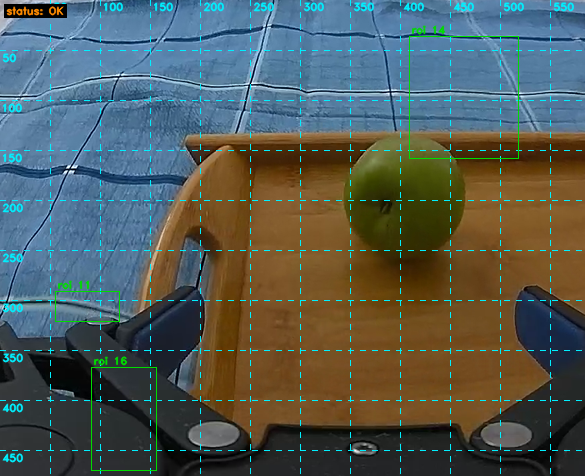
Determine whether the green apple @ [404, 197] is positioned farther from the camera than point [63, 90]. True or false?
False.
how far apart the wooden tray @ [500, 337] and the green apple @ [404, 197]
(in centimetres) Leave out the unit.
7.8
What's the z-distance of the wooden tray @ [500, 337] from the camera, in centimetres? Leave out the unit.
21.1
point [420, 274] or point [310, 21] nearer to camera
point [420, 274]
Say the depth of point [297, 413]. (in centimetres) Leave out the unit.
19.5
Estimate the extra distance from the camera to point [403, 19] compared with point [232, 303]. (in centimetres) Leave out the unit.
22.9
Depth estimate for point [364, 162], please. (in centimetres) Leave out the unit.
22.4
